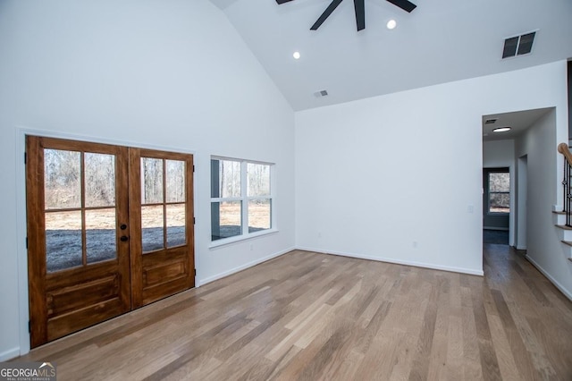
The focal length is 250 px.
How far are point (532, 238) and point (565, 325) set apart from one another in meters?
3.03

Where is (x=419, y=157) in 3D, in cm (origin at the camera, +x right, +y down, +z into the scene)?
(254, -62, 480)

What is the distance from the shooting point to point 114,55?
292cm

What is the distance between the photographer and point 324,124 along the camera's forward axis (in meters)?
5.88

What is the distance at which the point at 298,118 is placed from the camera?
247 inches

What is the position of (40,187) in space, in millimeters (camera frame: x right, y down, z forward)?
(-2347, -30, 2412)

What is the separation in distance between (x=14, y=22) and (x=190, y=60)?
1.88 meters

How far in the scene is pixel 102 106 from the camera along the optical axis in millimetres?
2826

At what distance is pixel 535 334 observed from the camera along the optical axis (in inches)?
99.7

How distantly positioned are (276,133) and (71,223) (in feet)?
13.1

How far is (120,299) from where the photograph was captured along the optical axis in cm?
300

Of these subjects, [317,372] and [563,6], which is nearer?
[317,372]

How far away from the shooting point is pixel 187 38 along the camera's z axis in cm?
372

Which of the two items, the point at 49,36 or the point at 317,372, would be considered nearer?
the point at 317,372

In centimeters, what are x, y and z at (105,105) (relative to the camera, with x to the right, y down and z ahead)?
(-204, -97, 286)

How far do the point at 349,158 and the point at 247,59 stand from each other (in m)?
2.89

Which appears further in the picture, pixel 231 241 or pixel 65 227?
pixel 231 241

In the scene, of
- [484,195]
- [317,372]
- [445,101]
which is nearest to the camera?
[317,372]

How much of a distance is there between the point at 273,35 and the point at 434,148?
141 inches

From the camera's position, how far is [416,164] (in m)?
4.82

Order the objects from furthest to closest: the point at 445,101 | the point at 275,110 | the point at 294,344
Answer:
the point at 275,110, the point at 445,101, the point at 294,344

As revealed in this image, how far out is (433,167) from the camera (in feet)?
15.3

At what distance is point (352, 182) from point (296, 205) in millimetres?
1539
